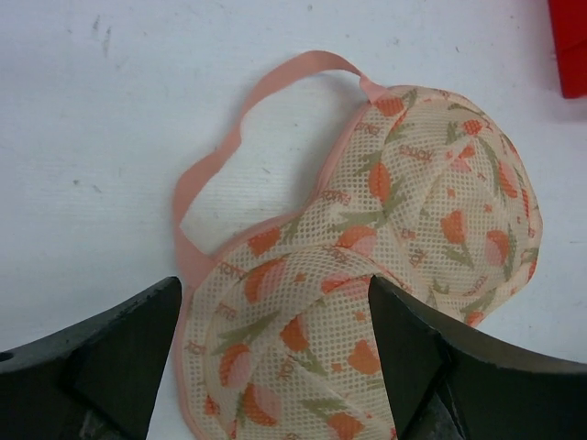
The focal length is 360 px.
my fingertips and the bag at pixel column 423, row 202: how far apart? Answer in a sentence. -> The Euclidean distance from the gripper fingertips to the bag at pixel column 423, row 202 is 119 mm.
